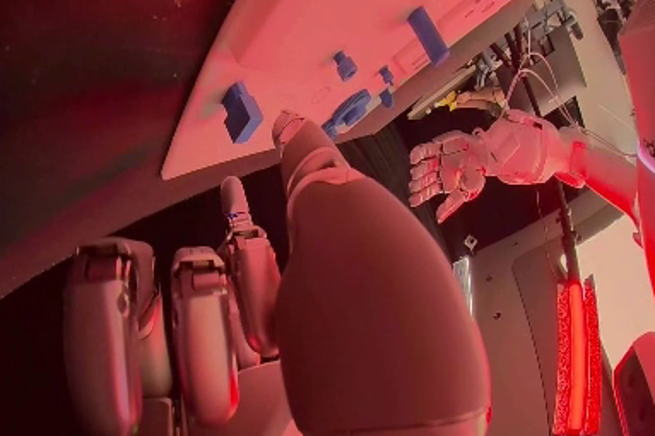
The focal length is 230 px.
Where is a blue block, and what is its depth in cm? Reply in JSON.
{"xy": [243, 118], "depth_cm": 13.1}
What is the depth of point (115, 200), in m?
0.164
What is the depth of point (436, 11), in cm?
15.2
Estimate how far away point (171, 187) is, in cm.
22.3
